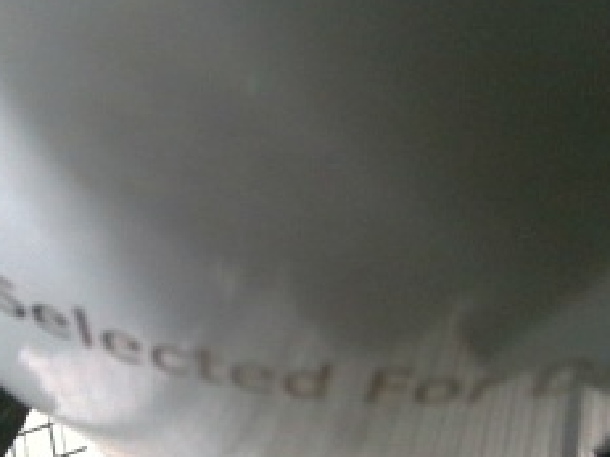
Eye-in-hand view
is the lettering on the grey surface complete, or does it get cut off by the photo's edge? it's cut off at the right edge of the photo.
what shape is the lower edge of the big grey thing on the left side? curved and rounded
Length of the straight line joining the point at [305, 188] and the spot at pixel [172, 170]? 0.9cm
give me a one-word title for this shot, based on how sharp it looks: blurry
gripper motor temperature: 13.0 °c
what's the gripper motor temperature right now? 13.0 °c
